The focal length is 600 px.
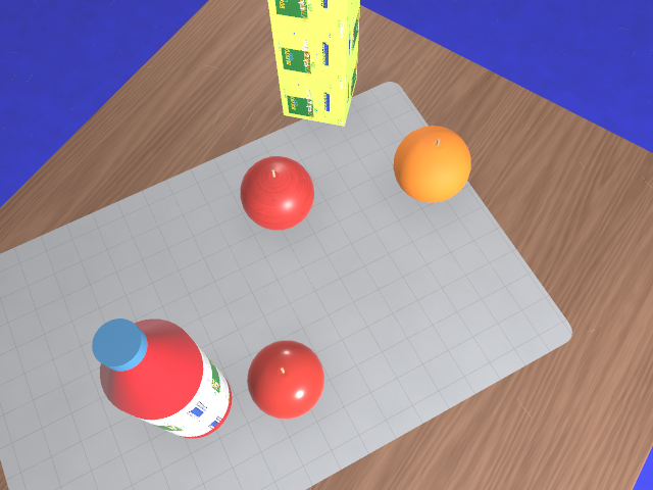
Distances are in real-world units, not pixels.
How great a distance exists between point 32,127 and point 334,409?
1423mm

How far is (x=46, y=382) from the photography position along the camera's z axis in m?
0.581

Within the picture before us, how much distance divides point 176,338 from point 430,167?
0.302m

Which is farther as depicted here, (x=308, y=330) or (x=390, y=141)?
(x=390, y=141)

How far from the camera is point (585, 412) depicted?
22.10 inches

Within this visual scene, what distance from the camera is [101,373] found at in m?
0.419

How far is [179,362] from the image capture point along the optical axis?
41.2 centimetres

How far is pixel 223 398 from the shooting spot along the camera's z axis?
53.2 cm

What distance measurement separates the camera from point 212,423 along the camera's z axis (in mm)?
532

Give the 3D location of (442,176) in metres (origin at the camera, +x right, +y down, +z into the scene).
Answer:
(0.114, -0.068, 0.592)

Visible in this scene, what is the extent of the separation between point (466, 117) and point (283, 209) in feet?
0.841

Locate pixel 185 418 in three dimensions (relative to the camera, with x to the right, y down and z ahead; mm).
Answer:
(-108, 133, 462)

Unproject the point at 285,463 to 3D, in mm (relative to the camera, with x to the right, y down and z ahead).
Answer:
(-38, 199, 548)

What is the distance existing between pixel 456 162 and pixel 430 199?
4.7cm

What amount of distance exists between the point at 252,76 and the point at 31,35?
136.4 cm

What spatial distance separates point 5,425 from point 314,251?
0.338 metres

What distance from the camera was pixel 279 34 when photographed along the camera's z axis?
0.576 m

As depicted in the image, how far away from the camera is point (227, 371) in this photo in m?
0.582

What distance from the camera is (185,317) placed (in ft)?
1.982

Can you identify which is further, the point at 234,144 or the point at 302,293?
the point at 234,144
